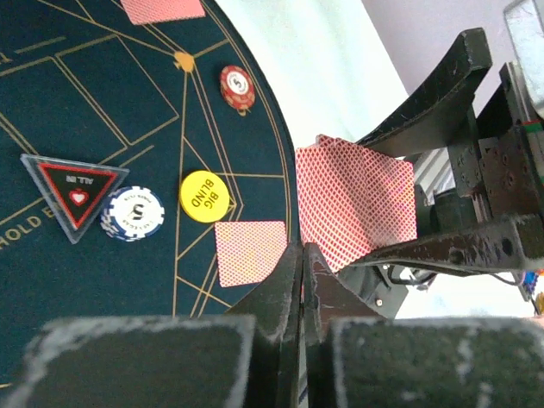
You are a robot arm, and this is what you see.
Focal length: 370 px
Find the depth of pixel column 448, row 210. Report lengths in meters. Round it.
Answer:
roughly 0.46m
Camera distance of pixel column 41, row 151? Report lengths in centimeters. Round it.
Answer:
roughly 30cm
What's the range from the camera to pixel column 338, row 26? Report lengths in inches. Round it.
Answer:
roughly 23in
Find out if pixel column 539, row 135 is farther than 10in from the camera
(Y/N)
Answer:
N
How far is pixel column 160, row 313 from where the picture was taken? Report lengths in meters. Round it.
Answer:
roughly 0.32m
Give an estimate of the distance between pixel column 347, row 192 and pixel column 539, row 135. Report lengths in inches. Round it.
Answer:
roughly 4in
